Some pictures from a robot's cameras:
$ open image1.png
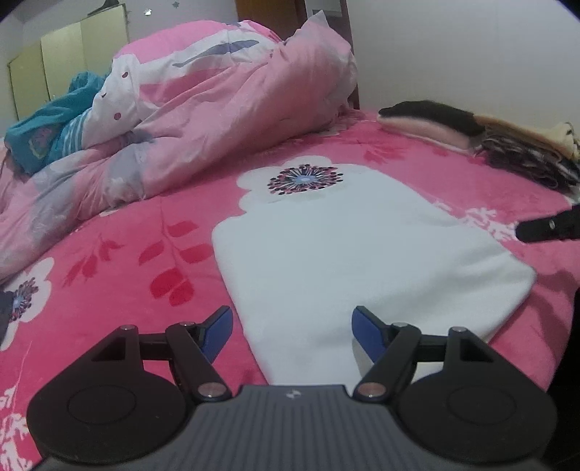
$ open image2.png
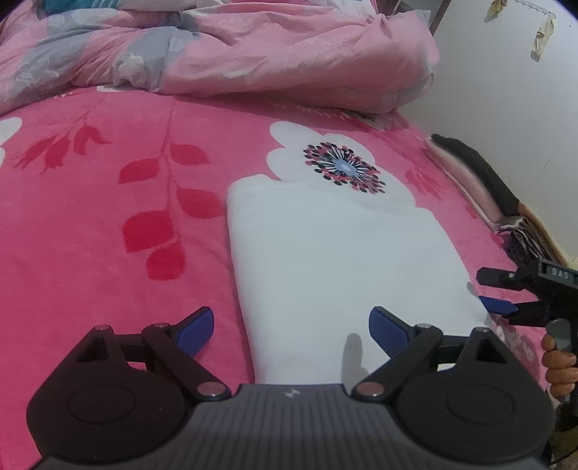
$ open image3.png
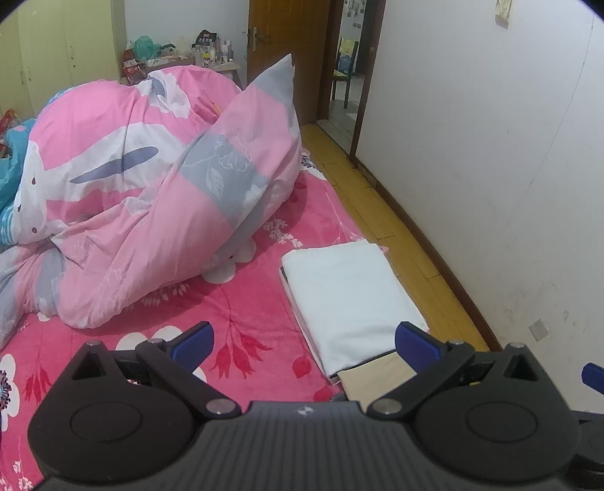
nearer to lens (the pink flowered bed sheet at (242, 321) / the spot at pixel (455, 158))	the pink flowered bed sheet at (242, 321)
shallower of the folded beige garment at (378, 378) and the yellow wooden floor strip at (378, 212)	the folded beige garment
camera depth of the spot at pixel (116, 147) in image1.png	611 millimeters
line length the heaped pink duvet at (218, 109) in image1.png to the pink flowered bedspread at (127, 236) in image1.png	352 millimeters
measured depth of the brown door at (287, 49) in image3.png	1770 millimeters
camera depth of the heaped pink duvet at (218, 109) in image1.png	555 millimeters
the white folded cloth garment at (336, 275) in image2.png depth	197 millimeters
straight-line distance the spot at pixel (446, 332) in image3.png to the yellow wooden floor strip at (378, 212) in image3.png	854 millimeters
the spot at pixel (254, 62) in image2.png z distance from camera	364 millimeters
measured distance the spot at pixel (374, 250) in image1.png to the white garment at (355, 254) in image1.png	17 millimeters
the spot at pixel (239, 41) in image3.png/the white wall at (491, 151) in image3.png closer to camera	the white wall at (491, 151) in image3.png
